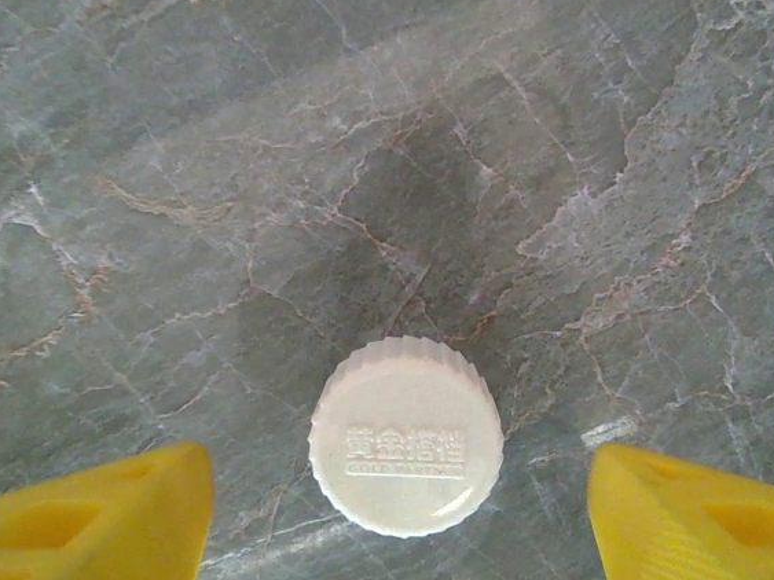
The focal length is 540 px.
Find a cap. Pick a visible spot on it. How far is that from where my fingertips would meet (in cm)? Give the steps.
Where the fingertips would meet: at (400, 469), depth ≈ 9.3 cm
Cap: at (407, 436), depth ≈ 11.1 cm
Ahead = object depth − fingertip depth = 11.1 − 9.3 = 1.8 cm
Right of the fingertips ≈ 0.1 cm
Down from the fingertips ≈ 0.0 cm
Straight-line distance = √(ahead² + right² + down²) = √(1.8² + 0.1² + 0.0²) = 1.8 cm
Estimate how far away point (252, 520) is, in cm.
13.2
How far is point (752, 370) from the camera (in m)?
0.12
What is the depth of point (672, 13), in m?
0.11
